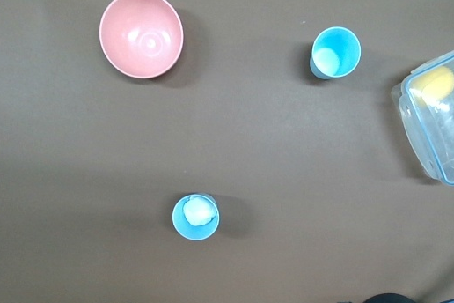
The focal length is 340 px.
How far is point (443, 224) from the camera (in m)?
0.66
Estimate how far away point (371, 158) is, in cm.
63.7
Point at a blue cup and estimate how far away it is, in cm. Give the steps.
Location: (337, 48)
Edges: (335, 26), (335, 77)
Apparent size = 77 − 26 = 51 px
Real size ≈ 8.5 cm
Distance from the camera = focal length × real size ÷ apparent size = 340 × 8.5 ÷ 51 = 56.7 cm
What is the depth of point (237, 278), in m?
0.67
